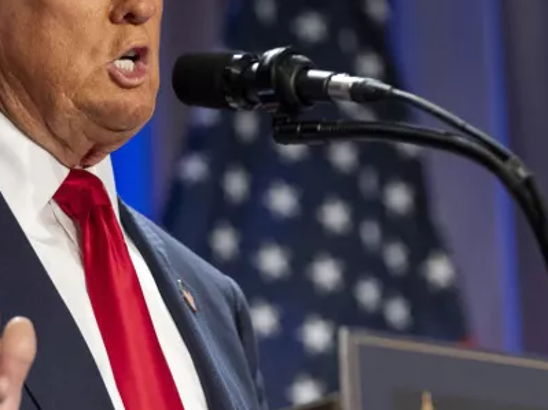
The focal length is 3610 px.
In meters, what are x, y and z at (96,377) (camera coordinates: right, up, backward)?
(-0.18, -0.18, -3.75)

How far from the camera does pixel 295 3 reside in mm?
8219

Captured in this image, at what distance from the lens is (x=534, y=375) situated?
2439mm

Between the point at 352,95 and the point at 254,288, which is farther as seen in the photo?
the point at 254,288

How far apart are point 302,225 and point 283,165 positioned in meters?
0.15

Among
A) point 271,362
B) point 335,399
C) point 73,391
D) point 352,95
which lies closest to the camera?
point 335,399

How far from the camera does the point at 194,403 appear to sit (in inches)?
164

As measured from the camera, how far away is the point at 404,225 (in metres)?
8.21

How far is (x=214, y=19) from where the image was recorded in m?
8.00

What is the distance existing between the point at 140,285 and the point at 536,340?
431 centimetres

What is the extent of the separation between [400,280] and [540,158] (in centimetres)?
88

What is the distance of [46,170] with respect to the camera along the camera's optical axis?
425cm

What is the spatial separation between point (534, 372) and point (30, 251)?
5.09 ft

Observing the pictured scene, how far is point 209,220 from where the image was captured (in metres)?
7.73

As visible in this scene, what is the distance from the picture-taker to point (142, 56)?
4.49m

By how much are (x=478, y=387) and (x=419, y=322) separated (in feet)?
18.8

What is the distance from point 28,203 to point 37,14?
0.33 m

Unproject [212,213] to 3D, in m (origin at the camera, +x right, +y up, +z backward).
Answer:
(-0.13, -0.02, -7.75)

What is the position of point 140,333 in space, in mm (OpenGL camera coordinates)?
(-151, -146, -4094)

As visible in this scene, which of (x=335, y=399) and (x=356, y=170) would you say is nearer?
(x=335, y=399)

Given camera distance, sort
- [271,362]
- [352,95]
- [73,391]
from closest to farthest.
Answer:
[73,391], [352,95], [271,362]

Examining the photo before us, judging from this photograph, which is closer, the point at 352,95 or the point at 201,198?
the point at 352,95

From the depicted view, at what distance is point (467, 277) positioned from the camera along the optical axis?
8487mm
